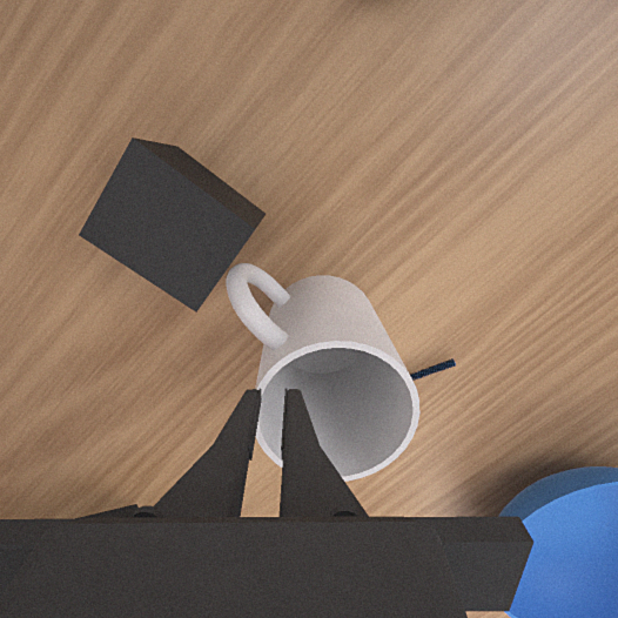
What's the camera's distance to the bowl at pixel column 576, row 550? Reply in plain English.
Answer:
The distance between the lens and the bowl at pixel column 576, row 550 is 330 mm.
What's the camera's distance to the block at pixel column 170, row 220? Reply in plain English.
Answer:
The distance between the lens and the block at pixel column 170, row 220 is 166 mm.
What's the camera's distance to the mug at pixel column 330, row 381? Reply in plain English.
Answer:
The distance between the lens and the mug at pixel column 330, row 381 is 252 mm.
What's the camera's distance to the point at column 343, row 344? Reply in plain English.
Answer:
The distance between the lens and the point at column 343, row 344 is 150 mm.
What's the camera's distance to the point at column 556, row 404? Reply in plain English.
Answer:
The distance between the lens and the point at column 556, row 404 is 282 mm.
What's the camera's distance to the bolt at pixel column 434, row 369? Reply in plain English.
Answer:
The distance between the lens and the bolt at pixel column 434, row 369 is 261 mm.
